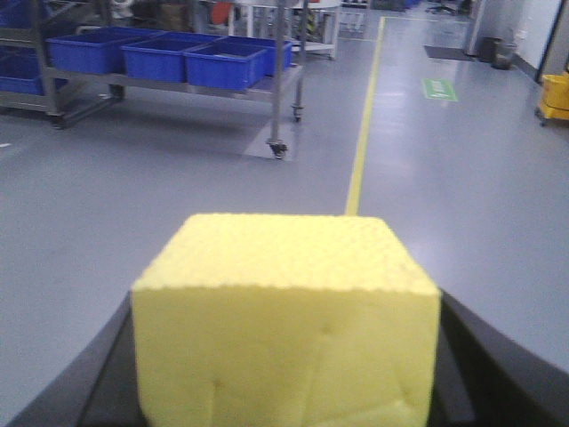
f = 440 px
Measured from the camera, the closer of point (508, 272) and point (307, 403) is point (307, 403).
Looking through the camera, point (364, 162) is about 2540 millimetres away.
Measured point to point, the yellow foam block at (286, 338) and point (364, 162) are 2520 millimetres apart.
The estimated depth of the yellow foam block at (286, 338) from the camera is 75 millimetres.
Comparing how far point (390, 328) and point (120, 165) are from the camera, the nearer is point (390, 328).
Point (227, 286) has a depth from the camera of 73 millimetres.
